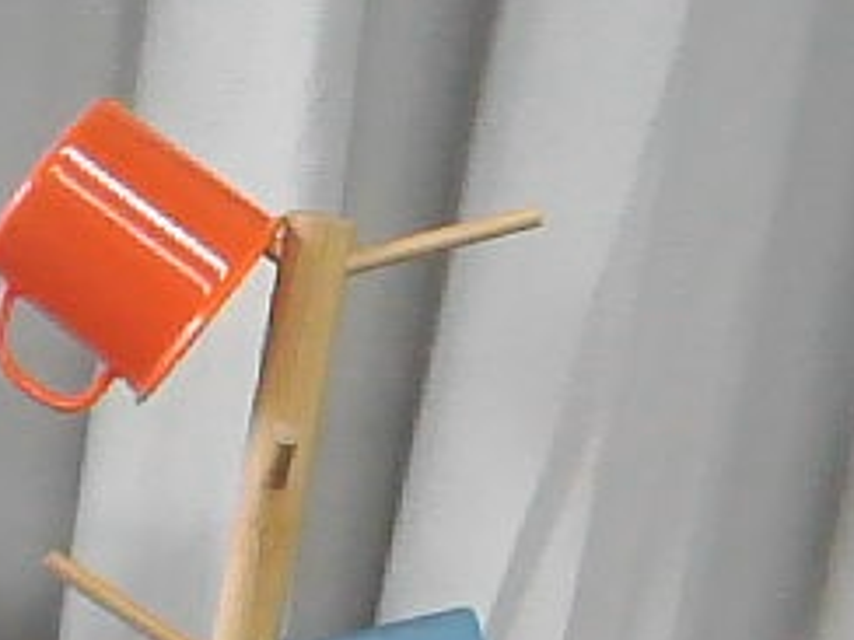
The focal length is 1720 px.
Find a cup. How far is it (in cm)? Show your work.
Location: (120, 239)
Endpoints: (13, 201), (191, 337)
Span in the image = sqrt((191 - 13)^2 + (337 - 201)^2) = 224 px
Physical span ≈ 6.6 cm
Depth = focal length * physical span / span in the image = 1720 * 6.6 / 224 = 50.7 cm
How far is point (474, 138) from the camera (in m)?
0.68
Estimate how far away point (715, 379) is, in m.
0.68
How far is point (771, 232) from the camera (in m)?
0.67
